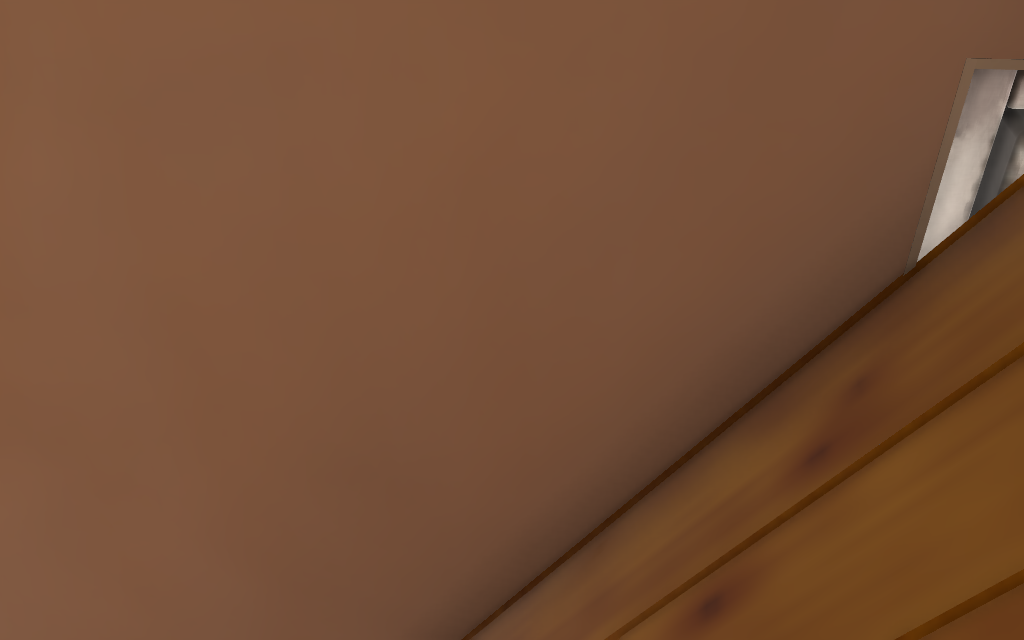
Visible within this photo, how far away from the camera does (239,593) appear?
62.3cm

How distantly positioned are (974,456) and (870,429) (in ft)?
0.19

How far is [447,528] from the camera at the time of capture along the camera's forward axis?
1.819ft

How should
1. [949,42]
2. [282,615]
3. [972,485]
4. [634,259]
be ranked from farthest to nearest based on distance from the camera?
1. [282,615]
2. [634,259]
3. [949,42]
4. [972,485]

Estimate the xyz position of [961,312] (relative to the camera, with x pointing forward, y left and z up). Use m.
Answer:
(0.367, -0.183, 0.003)

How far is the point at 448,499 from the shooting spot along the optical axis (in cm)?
53.8

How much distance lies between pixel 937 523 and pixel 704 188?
0.16m

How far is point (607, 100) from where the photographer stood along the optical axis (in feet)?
1.24

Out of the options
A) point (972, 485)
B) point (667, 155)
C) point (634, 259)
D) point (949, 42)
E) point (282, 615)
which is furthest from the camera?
point (282, 615)

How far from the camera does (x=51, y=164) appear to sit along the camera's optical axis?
42.9 centimetres

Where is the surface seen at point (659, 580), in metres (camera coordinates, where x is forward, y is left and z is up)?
(0.455, -0.075, -0.132)

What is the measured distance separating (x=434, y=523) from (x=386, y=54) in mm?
295

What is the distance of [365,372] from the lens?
0.48 m

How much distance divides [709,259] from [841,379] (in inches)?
3.20

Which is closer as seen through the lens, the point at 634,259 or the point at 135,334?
the point at 634,259

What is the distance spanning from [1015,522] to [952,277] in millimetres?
125

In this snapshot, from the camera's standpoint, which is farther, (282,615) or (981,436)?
(282,615)

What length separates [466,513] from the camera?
0.54m

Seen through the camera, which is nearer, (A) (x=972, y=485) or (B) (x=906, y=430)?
(A) (x=972, y=485)

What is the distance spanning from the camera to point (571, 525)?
539 millimetres

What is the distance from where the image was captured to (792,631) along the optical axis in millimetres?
355

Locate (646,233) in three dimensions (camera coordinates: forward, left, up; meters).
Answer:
(0.413, -0.062, 0.040)

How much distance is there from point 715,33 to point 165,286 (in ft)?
0.98
